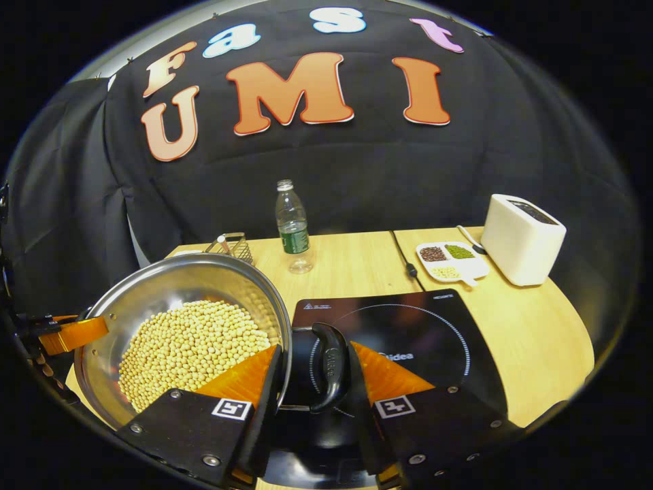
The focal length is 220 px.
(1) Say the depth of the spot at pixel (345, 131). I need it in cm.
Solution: Approx. 57.0 cm
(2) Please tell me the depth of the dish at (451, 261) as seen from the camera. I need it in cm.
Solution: Approx. 44.7 cm
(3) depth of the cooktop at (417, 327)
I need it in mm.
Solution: Approx. 264 mm
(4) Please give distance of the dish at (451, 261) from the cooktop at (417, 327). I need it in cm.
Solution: Approx. 25.9 cm
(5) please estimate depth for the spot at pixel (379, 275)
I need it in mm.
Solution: Approx. 467 mm
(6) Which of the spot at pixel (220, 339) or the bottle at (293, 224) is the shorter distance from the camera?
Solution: The spot at pixel (220, 339)
